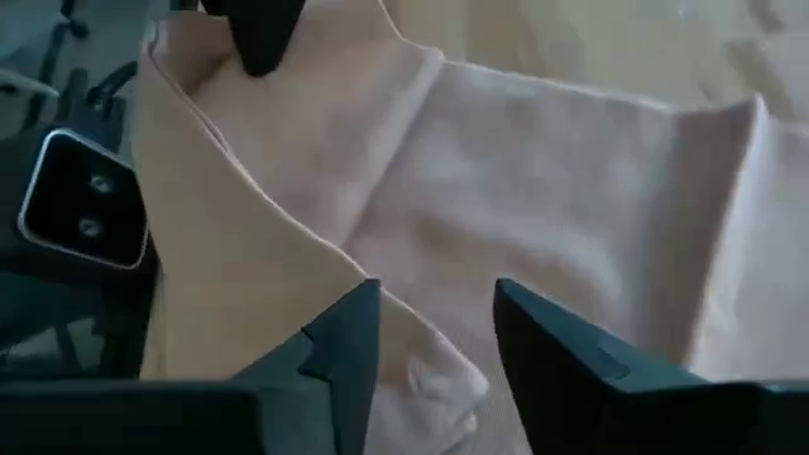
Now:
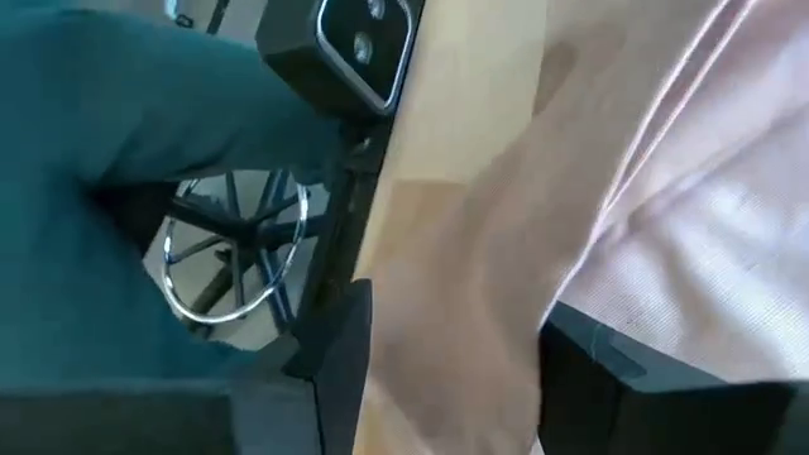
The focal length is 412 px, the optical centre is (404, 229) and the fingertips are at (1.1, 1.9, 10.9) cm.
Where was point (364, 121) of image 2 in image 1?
[126, 282]
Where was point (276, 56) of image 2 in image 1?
out of view
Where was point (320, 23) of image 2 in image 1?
[24, 221]
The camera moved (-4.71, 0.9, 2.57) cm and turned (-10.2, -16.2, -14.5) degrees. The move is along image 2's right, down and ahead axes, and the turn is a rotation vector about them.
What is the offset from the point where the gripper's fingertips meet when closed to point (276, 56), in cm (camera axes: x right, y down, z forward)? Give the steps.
Match in image 1: out of view, so can't triangulate
Estimated depth ~ 12.7 cm
Right of the camera = (x - centre x) * depth / focal length = (276 - 404) * 12.7 / 412 = -3.9 cm
Down from the camera = (y - centre y) * depth / focal length = (56 - 229) * 12.7 / 412 = -5.3 cm
From the fingertips = (right, down, depth) - fingertips = (-3.9, -5.3, 12.7) - (1.1, 1.9, 10.9) = (-5.0, -7.2, 1.8) cm
If I closed now, would that point be between the fingertips? no
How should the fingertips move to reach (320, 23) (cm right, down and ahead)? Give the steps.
Match in image 1: (24, 221)
Lens distortion: small
Corrected for the turn = (24, 221) rotated by (10.2, 16.2, 14.5) degrees = (209, 87)
Shift in x = 209 - 320 = -111 px
Pixels from centre = 209 - 404 = -195 px
Depth = (focal length * move right - pixels from centre * move ahead) / shift = (412 * (-4.71) - (-195) * 2.57) / (-111) = (-1940.52 - (-501.15)) / (-111) = -1439.37 / (-111) = 13.0 cm
Right of the camera = (x - centre x) * depth / focal length = (320 - 404) * 13.0 / 412 = -2.7 cm
Down from the camera = (y - centre y) * depth / focal length = (23 - 229) * 13.0 / 412 = -6.5 cm
From the fingertips = (right, down, depth) - fingertips = (-2.7, -6.5, 13.0) - (1.1, 1.9, 10.9) = (-3.8, -8.4, 2.1) cm
If I closed now, would that point be between the fingertips? no
